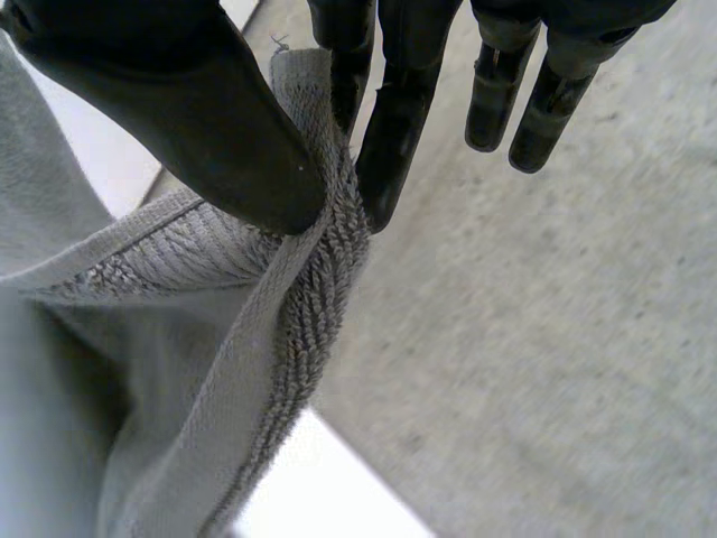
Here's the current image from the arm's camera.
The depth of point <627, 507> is 474mm.
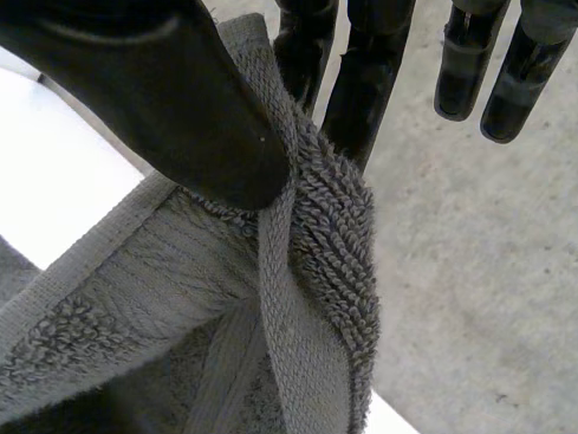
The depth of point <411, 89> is 632mm.
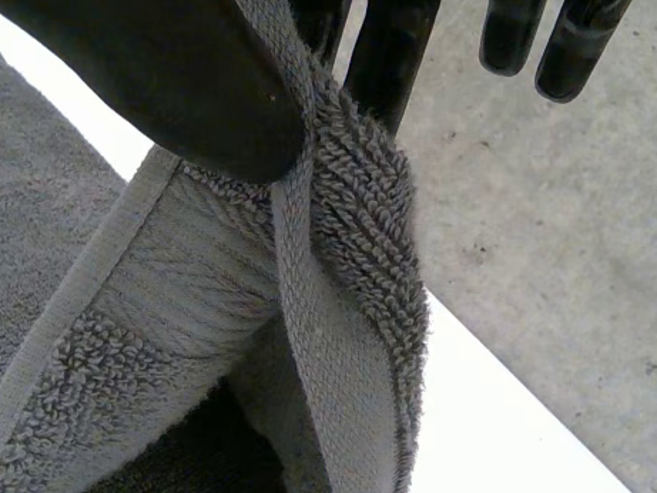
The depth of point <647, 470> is 554mm.
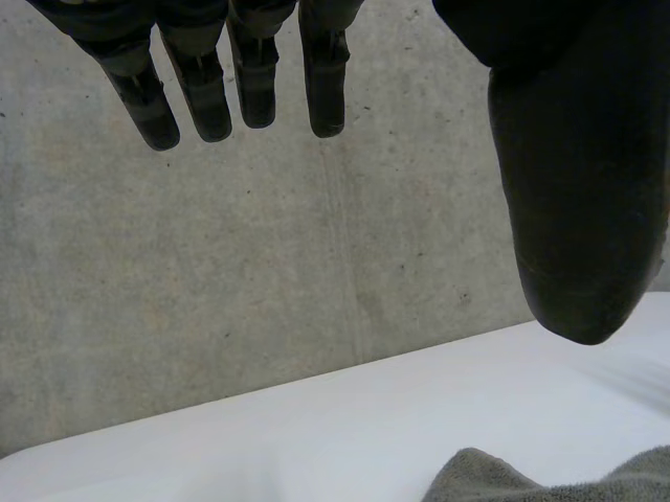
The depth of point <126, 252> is 608mm.
